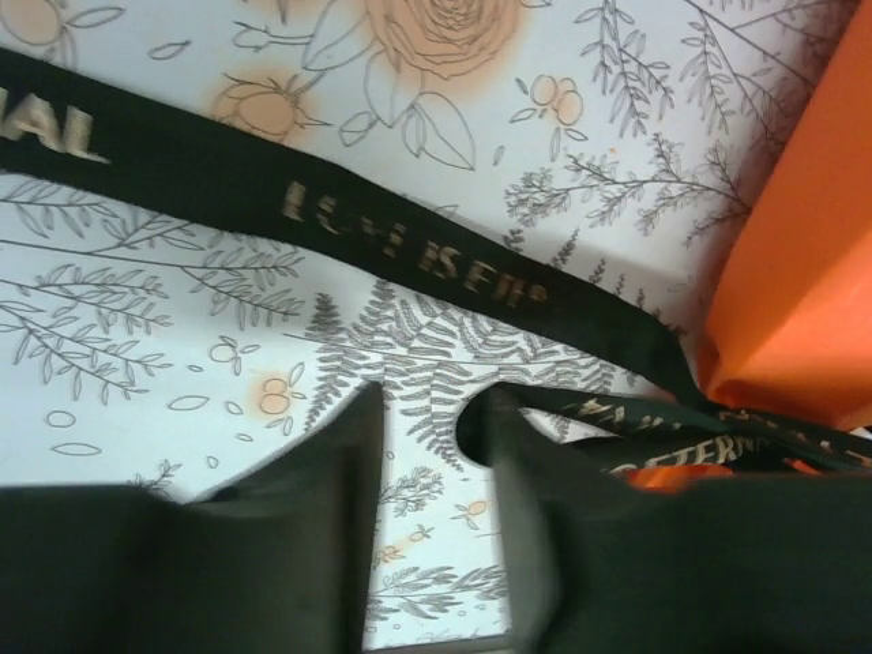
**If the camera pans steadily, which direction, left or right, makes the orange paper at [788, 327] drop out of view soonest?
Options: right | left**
left

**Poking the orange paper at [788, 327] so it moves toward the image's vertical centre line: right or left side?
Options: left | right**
right

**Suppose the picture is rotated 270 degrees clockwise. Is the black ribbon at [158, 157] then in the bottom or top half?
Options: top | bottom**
bottom

